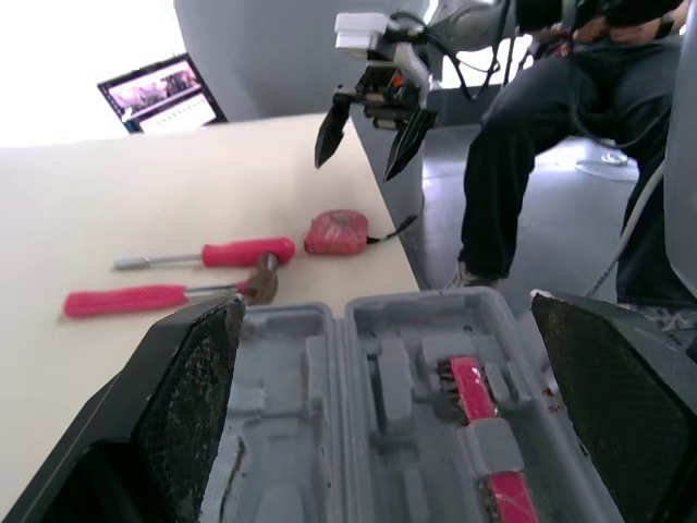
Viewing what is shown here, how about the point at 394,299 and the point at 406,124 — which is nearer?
the point at 394,299

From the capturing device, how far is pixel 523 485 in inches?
8.20

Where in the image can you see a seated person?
(543, 143)

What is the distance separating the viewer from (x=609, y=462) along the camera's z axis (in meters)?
0.075

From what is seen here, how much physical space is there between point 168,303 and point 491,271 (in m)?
1.060

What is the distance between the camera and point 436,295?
319mm

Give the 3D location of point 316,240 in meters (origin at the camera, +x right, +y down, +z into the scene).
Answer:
(-0.033, -0.022, 0.398)

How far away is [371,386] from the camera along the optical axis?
0.265m

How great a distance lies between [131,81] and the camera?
934 mm

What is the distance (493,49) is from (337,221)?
22.6 cm

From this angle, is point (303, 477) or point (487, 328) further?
point (487, 328)

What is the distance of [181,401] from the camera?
6.7 cm

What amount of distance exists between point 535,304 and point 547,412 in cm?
16.9

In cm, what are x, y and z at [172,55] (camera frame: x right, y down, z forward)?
(-43.9, -51.2, 103.5)

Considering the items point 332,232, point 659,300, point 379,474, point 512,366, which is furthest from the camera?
point 659,300

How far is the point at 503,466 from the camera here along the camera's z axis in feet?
0.705

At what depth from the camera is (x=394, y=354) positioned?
0.279 metres

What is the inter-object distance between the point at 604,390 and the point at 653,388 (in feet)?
0.044
